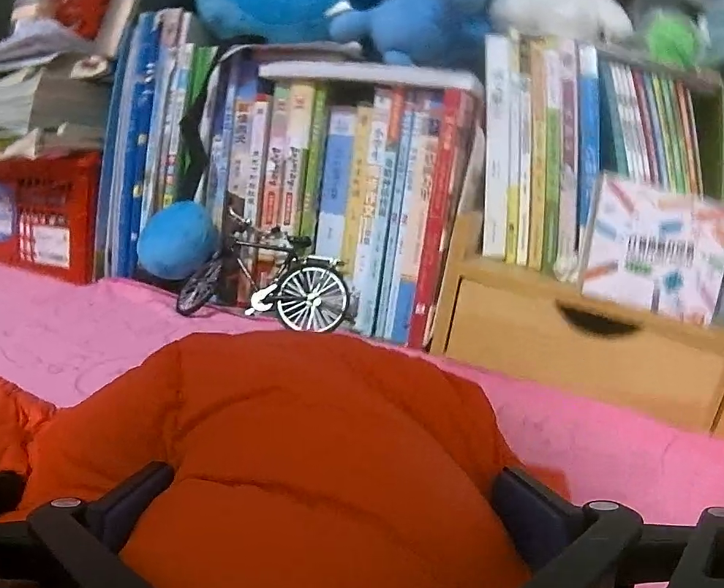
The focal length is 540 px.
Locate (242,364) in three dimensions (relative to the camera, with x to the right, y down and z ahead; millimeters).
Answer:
(-31, 18, 140)

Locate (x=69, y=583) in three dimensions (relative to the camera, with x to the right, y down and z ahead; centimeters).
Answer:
(-4.1, 4.0, 6.2)

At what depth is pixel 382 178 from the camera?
18.65 inches

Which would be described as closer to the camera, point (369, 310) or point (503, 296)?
point (503, 296)

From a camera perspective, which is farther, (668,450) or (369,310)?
(369,310)

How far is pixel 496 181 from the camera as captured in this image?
0.473 metres

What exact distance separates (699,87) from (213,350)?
46.5 centimetres

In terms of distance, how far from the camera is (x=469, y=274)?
434 mm

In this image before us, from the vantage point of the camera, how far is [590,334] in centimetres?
39.8

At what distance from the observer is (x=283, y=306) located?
483 millimetres

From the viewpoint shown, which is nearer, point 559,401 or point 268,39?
point 559,401

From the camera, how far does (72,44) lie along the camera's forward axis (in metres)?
0.477

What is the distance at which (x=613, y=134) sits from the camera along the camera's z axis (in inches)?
16.91

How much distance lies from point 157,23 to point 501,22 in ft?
1.052

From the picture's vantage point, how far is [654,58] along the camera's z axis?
408 mm

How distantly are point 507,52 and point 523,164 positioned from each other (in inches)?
4.08

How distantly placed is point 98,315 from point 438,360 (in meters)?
0.295

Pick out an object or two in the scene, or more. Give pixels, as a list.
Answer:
- jacket (297, 429)
